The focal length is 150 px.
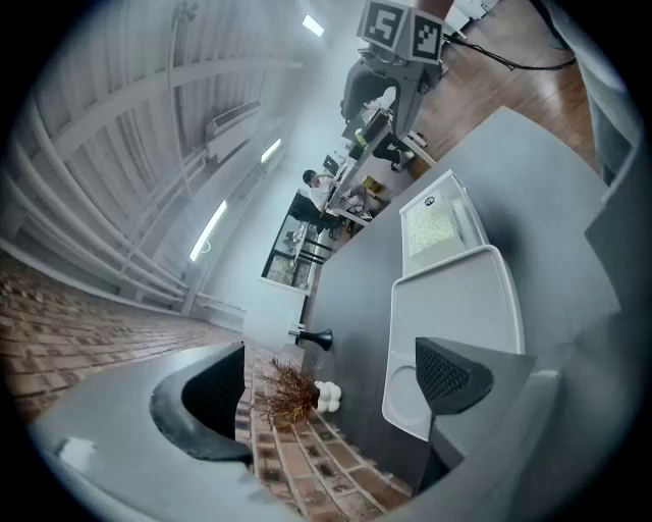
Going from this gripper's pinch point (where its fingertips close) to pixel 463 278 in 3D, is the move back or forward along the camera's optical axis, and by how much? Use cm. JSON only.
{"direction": "forward", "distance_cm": 6.4}

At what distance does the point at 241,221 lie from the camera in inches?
143.66

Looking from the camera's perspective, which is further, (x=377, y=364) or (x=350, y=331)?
(x=350, y=331)

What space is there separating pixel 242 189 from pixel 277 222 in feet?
4.16

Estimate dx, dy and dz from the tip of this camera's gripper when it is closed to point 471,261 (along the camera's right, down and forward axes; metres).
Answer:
(0.188, -0.053, 0.059)

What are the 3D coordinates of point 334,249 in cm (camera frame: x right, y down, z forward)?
(11.7, -27.5, 353.5)

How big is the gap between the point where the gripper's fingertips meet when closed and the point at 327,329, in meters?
0.63

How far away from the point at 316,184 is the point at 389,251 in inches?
77.15

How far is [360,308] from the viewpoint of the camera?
0.53 m

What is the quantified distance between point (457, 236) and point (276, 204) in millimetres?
4639

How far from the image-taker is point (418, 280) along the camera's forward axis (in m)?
0.25

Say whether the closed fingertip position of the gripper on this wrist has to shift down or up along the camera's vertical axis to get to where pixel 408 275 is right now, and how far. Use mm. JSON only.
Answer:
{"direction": "up", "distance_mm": 26}

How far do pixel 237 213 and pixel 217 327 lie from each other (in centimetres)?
248.7

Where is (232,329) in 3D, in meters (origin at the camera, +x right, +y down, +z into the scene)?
(-2.152, 1.530, 2.934)

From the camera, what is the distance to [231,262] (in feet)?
10.98

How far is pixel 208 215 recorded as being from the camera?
259.2cm

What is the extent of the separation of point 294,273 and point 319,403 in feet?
12.71

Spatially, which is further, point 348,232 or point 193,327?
point 348,232

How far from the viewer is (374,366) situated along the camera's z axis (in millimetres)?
362

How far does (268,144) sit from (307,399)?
16.515 ft

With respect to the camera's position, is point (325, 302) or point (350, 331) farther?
point (325, 302)

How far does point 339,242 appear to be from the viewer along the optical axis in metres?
3.38

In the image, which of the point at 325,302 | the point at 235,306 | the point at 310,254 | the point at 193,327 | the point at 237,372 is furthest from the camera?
the point at 310,254

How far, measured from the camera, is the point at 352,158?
1385mm

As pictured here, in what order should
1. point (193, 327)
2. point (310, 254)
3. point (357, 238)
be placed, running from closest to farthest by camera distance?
point (357, 238) < point (193, 327) < point (310, 254)

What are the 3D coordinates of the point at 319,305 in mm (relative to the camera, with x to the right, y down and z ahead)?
(-63, 272, 925)

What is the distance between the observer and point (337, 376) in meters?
0.48
